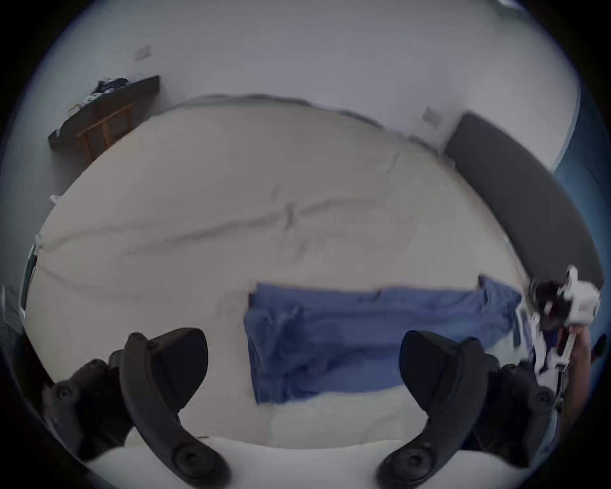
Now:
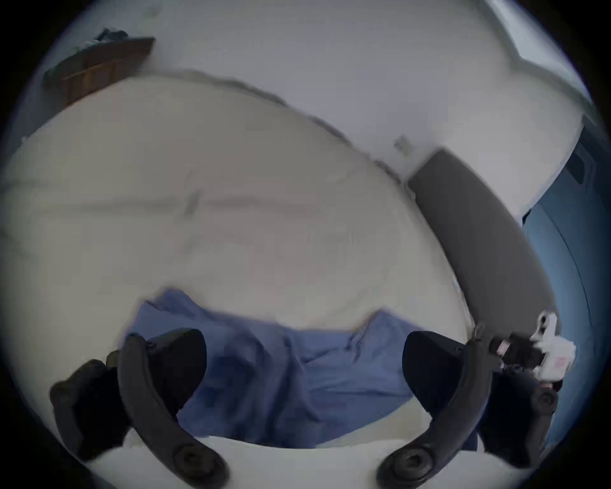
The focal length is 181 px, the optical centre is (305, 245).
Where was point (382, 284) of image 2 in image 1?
[447, 254]
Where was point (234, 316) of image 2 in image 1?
[352, 296]
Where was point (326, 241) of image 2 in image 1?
[397, 225]
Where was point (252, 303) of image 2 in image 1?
[361, 284]
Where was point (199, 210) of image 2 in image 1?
[297, 219]
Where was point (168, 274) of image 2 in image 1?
[294, 275]
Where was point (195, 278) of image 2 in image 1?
[316, 273]
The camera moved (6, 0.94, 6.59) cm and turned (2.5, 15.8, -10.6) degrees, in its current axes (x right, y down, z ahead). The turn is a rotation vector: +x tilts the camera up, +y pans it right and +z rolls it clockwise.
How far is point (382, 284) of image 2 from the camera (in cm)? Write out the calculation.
Same point in image 1: (447, 254)
Lens distortion: too large to triangulate
Estimated depth ≈ 36.7 cm
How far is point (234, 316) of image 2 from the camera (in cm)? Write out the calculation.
Same point in image 1: (352, 296)
Lens distortion: too large to triangulate
Estimated depth ≈ 17.7 cm
